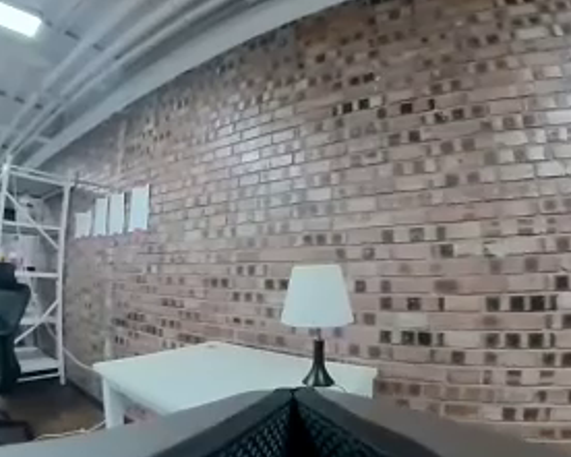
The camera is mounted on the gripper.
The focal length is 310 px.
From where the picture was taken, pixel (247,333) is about 53.8 in away.
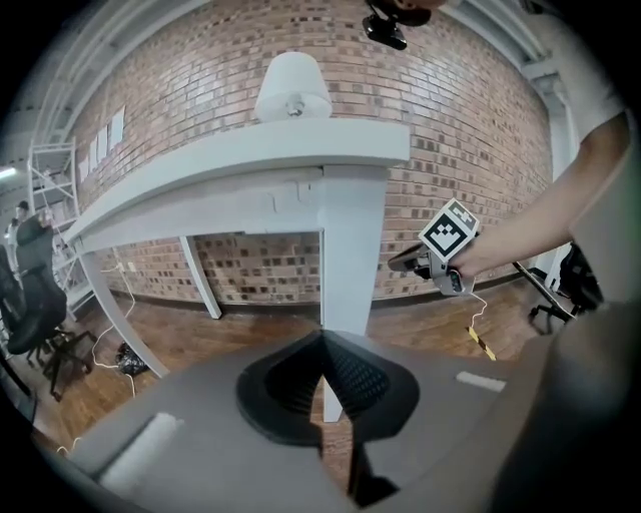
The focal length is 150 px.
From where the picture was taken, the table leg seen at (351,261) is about 5.1 in away.
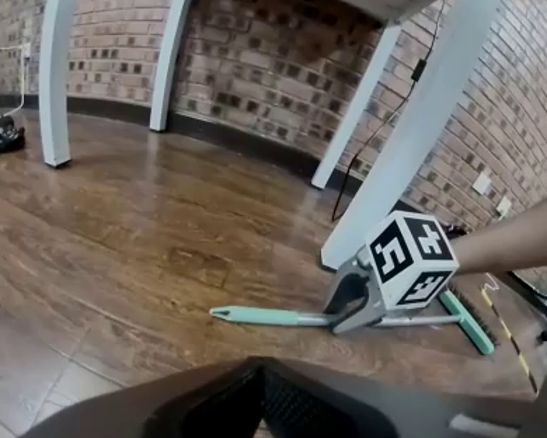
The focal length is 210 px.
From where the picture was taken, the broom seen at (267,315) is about 10.2 in away.
